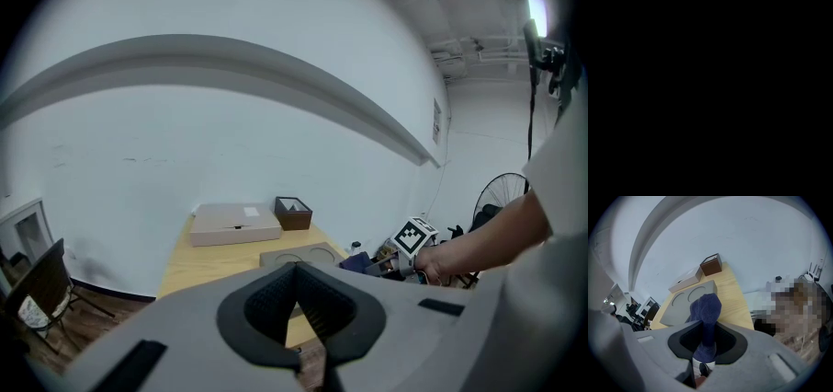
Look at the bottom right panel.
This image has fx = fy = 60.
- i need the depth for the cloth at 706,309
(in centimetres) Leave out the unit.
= 10.2
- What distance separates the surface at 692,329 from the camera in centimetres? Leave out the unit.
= 7.1
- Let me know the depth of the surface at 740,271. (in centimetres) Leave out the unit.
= 54.1
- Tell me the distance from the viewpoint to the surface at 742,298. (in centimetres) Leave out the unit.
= 17.5
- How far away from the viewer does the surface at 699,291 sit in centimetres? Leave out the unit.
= 21.9
